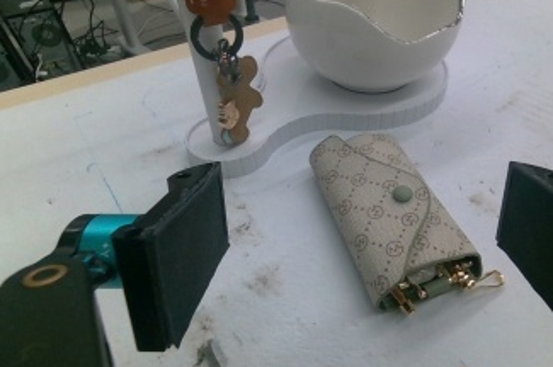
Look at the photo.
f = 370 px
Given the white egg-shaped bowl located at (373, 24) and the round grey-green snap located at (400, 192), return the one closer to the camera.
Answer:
the round grey-green snap
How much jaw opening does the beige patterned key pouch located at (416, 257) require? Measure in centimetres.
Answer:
about 5.1cm
